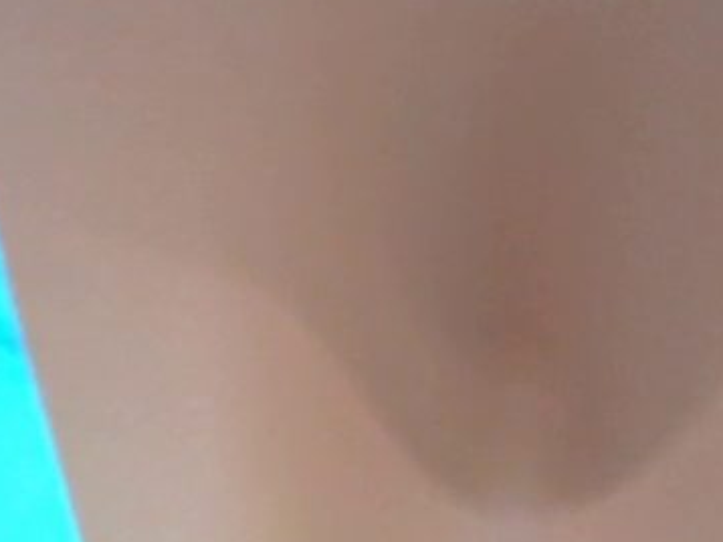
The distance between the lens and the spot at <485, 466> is 13.6 cm.
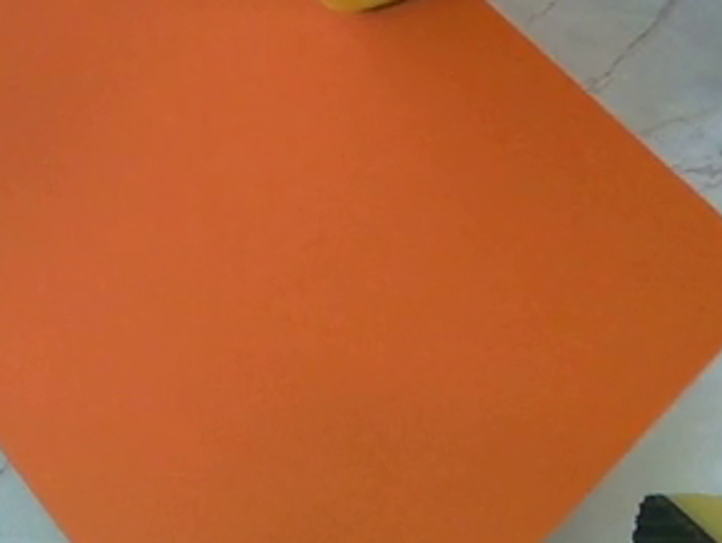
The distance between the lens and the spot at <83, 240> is 13.8 cm.
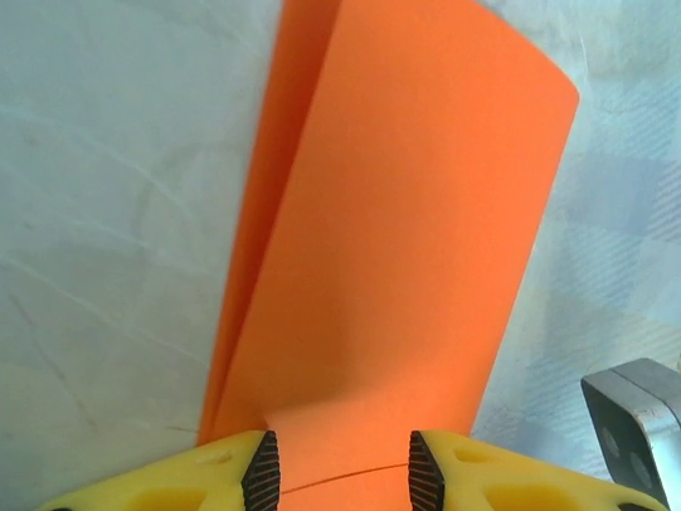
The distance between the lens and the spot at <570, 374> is 22.7 cm.
